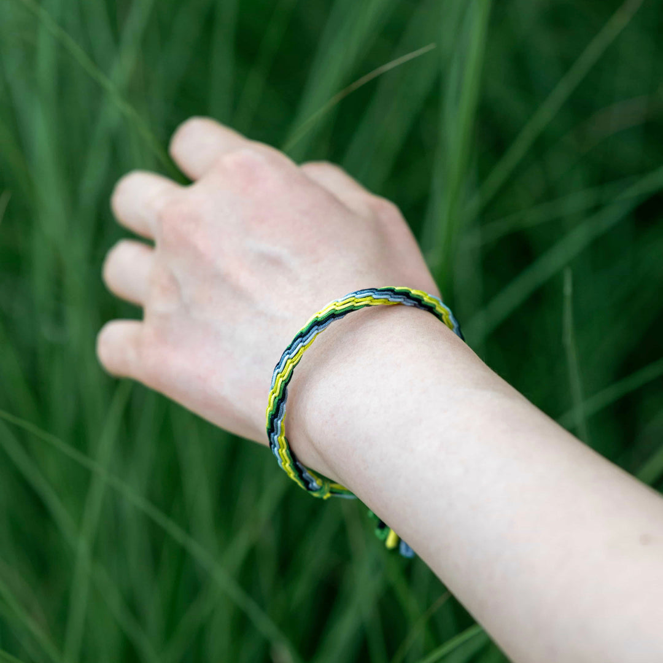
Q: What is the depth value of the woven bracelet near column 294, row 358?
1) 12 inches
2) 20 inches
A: 1
